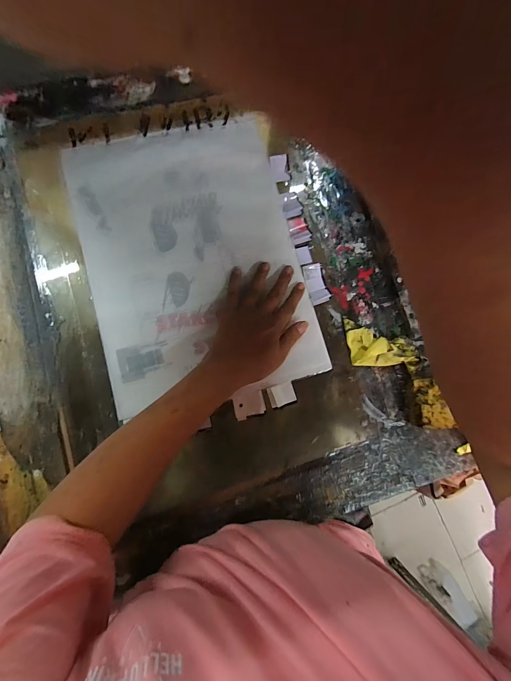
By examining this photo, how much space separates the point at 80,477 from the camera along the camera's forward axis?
29.6 cm

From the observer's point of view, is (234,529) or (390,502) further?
(390,502)

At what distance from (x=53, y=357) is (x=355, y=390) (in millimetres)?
422

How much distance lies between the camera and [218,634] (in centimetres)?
21.8

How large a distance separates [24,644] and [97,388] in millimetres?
260

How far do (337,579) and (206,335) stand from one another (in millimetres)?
308

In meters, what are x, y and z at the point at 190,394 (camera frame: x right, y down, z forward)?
(-0.076, 0.064, 0.360)

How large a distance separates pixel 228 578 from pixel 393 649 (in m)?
0.149

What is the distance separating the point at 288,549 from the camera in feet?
1.030

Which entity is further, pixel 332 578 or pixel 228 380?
pixel 228 380

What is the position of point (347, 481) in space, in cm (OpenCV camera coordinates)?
(12.9, 19.7, 42.8)

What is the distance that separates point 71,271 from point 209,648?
445 millimetres

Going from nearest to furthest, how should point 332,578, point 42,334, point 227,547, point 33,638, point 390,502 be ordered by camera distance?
point 33,638, point 332,578, point 227,547, point 42,334, point 390,502

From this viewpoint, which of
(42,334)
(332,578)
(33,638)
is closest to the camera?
(33,638)

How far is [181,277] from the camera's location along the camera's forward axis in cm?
44.4

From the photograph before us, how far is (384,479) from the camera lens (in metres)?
0.434

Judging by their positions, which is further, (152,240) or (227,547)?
(152,240)

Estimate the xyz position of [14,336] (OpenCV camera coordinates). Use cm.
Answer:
(-32.3, -0.6, 41.0)

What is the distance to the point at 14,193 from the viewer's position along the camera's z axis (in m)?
0.441

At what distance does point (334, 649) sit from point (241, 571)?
11.2 cm

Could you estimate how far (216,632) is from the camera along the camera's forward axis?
0.721 ft

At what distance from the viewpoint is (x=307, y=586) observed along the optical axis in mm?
254

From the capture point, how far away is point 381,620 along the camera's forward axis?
214 millimetres
